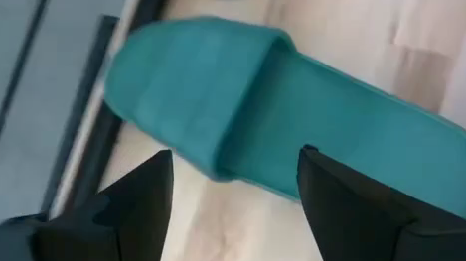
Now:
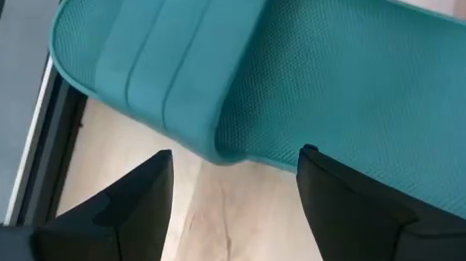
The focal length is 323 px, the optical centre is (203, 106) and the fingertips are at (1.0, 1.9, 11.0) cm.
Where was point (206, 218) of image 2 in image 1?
[206, 222]
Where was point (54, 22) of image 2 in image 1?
[107, 67]
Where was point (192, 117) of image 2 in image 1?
[200, 148]
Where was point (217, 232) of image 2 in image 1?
[214, 233]
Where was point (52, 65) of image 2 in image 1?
[102, 97]
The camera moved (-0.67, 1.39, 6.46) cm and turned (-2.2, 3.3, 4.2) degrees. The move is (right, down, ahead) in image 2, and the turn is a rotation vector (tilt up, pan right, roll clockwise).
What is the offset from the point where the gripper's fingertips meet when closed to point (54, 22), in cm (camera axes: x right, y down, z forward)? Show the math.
In image 1: (107, 67)
Lens distortion: small
Without the rotation = (107, 67) rotated by (2.2, -3.3, -4.2) degrees = (83, 61)
Parallax in y = 61 − 22 = 39 px
Pixels from centre = 61 − 106 = -45 px
Depth = (focal length × move down − pixels from centre × move ahead) / parallax = (323 × 1.39 − (-45) × 6.46) / 39 = (448.97 − (-290.7)) / 39 = 739.67 / 39 = 19.0 cm
Right of the camera = (x − centre x) × depth / focal length = (54 − 203) × 19.0 / 323 = -8.8 cm
Down from the camera = (y − centre y) × depth / focal length = (22 − 106) × 19.0 / 323 = -4.9 cm
Offset = (right, down, depth) − fingertips = (-8.8, -4.9, 19.0) − (1.0, 1.9, 11.0) = (-9.8, -6.8, 8.0) cm
Is that point where the fingertips would close? no
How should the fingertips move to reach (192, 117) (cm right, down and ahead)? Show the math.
In image 1: (200, 148)
Lens distortion: small
Without the rotation = (200, 148) rotated by (2.2, -3.3, -4.2) degrees = (184, 136)
Parallax in y = 136 − 117 = 19 px
Pixels from centre = 136 − 106 = 30 px
Depth = (focal length × move down − pixels from centre × move ahead) / parallax = (323 × 1.39 − 30 × 6.46) / 19 = (448.97 − 193.8) / 19 = 255.17 / 19 = 13.4 cm
Right of the camera = (x − centre x) × depth / focal length = (192 − 203) × 13.4 / 323 = -0.5 cm
Down from the camera = (y − centre y) × depth / focal length = (117 − 106) × 13.4 / 323 = 0.5 cm
Offset = (right, down, depth) − fingertips = (-0.5, 0.5, 13.4) − (1.0, 1.9, 11.0) = (-1.5, -1.4, 2.4) cm
Is that point where the fingertips would close? no
